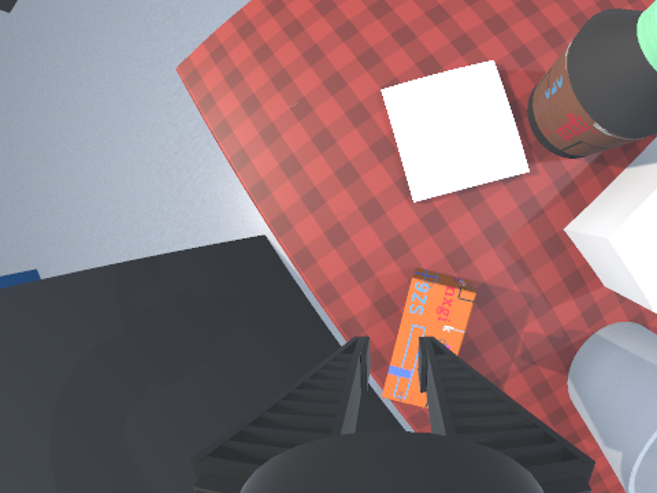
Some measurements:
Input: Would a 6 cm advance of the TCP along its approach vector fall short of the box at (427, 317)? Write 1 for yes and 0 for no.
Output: 0
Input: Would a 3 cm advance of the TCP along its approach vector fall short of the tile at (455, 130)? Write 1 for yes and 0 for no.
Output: 1
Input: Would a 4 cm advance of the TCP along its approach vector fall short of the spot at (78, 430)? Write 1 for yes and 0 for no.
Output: 1
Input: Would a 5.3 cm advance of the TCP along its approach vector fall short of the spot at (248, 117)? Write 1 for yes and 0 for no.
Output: 1
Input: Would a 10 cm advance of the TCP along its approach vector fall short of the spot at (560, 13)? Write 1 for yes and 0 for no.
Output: 0
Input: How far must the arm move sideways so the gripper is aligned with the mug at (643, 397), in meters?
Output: 0.12 m right
